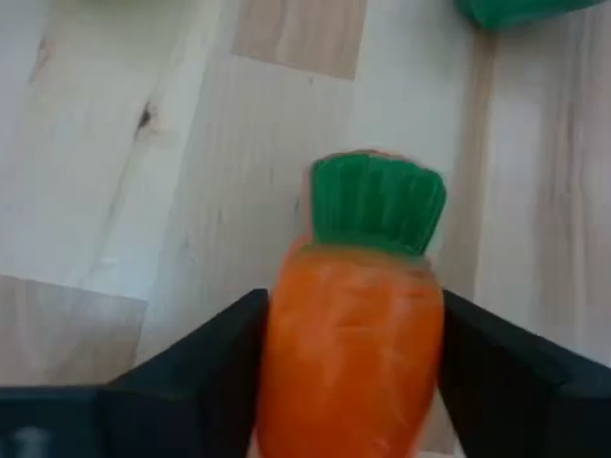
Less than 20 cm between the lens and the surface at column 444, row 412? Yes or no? yes
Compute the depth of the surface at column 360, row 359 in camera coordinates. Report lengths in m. ~0.075 m
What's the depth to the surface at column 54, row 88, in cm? ~11.5 cm
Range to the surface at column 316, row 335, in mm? ~77 mm
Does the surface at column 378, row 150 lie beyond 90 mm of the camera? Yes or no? yes
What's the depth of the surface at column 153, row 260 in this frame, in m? ~0.111 m
